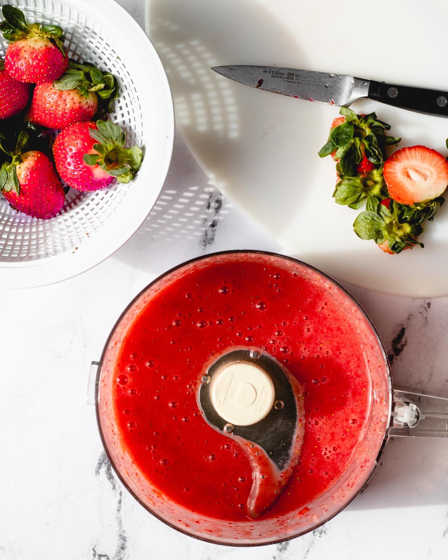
The whole strawberry seen at (72, 97) has a depth from the camera of 454 mm.
The plastic center knob has a depth from the camera of 461 mm.
A gripper closing on the plastic center knob needs an opening of about 40 mm.
